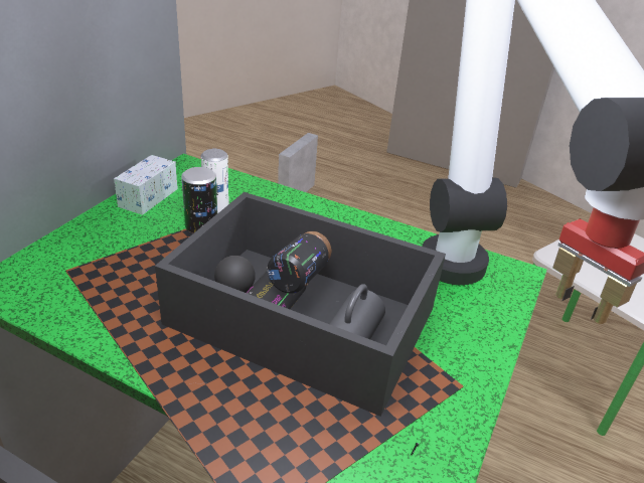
When you look at this photo, can you tell me which of the two, the jar at (299, 262) or the box at (146, 184), is positioned farther away from the camera that took it?
the box
Along the viewing direction, how far away is the can at (198, 197)?
1.108 meters
Report the depth value at the ball at (235, 273).
0.928 meters
Find the distance between the point at (554, 314) and the camera.
2.376 meters
I want to know how far the point at (275, 244) is from the camera.
1.089 meters
How far is the box at (146, 184) to the ball at (235, 273)?
0.384 meters
At what distance from the camera does the point at (180, 213) appear?
1.224 meters
